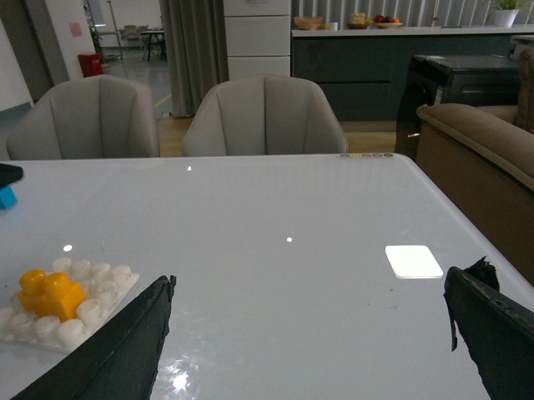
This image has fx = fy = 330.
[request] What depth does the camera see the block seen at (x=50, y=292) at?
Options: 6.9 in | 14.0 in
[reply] 14.0 in
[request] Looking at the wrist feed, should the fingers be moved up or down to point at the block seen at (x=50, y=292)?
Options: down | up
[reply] down
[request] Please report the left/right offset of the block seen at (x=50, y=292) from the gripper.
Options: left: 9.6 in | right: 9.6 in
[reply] left: 9.6 in
